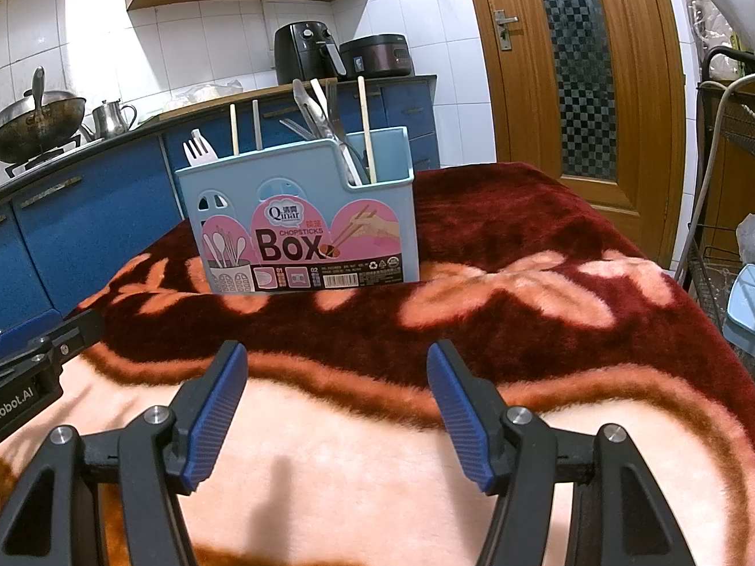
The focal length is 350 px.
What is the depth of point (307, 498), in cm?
11.7
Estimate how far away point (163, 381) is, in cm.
19.9
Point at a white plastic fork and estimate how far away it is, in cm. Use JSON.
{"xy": [198, 151], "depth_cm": 30.5}
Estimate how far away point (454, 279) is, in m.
0.241
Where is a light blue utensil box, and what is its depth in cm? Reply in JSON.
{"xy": [320, 231], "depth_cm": 25.3}
